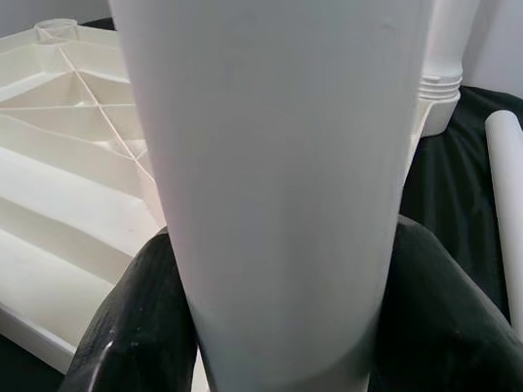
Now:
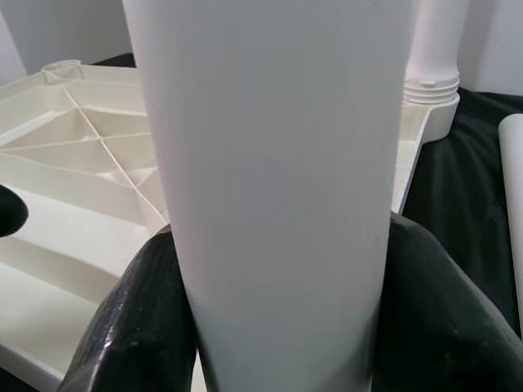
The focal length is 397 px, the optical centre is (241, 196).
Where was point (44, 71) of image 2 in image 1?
[37, 28]
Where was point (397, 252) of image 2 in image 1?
on the gripper
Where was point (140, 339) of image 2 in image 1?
on the gripper
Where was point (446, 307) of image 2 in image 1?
on the gripper
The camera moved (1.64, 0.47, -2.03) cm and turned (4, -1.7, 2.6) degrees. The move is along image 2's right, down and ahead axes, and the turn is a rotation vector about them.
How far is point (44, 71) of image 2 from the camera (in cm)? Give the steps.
Same point in image 1: (37, 28)
Lens distortion: small
Corrected for the turn = (37, 28) rotated by (-4, 1.7, -2.6) degrees = (50, 71)
Shift in x = 50 − 44 = 6 px, too small to triangulate
Depth by eye ≈ 41.8 cm
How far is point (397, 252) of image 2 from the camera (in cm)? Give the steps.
Same point in image 1: it moves with the camera, so can't triangulate
Depth by eye ≈ 6.4 cm
